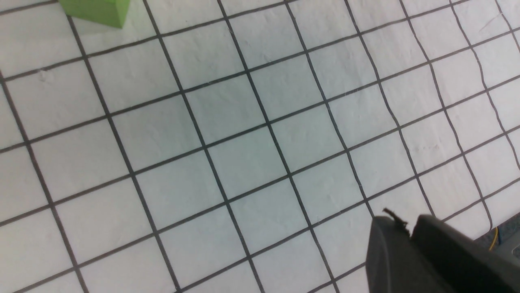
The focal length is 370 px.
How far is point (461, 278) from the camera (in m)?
0.09
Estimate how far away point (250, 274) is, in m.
0.24
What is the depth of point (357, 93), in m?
0.28
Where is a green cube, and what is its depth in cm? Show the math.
Pixel: (103, 11)
Edge pixels: (66, 14), (126, 14)
Size in pixels = 126 - 66 = 60 px
Actual size: about 3.6 cm
Depth = focal length * actual size / size in pixels = 370 * 3.6 / 60 = 22.2 cm
